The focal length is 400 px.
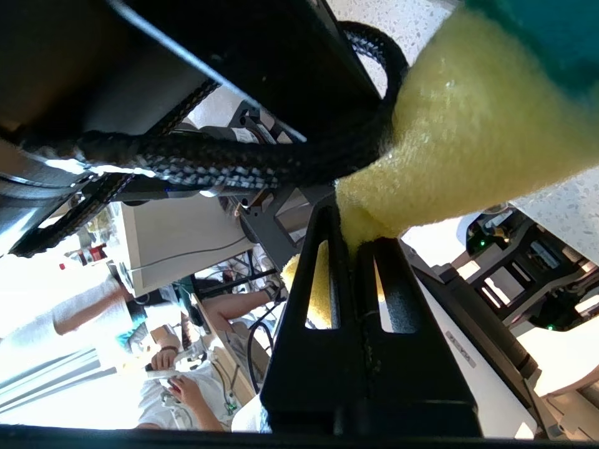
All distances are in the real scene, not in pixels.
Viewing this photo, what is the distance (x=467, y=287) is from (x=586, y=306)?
0.59 m

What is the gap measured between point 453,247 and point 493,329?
63.4 centimetres

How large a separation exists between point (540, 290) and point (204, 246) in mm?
1230

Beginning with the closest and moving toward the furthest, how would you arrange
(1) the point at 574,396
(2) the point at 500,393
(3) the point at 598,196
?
1. (3) the point at 598,196
2. (2) the point at 500,393
3. (1) the point at 574,396

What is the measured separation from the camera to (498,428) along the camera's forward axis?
0.34m

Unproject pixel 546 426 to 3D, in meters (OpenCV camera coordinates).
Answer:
(0.234, 0.192, 0.371)

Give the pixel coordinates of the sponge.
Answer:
(468, 138)

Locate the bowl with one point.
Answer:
[594,63]

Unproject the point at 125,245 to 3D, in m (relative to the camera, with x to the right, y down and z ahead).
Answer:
(-0.641, 0.077, 1.503)

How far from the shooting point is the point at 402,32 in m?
0.31

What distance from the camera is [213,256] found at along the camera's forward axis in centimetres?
170.3

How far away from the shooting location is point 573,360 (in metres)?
0.91

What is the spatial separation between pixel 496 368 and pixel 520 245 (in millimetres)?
576

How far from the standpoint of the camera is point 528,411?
0.37 metres

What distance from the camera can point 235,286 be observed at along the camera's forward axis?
219.2 cm

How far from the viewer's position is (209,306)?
2.00 metres

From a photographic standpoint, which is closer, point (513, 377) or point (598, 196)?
point (598, 196)

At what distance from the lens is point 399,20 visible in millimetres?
308
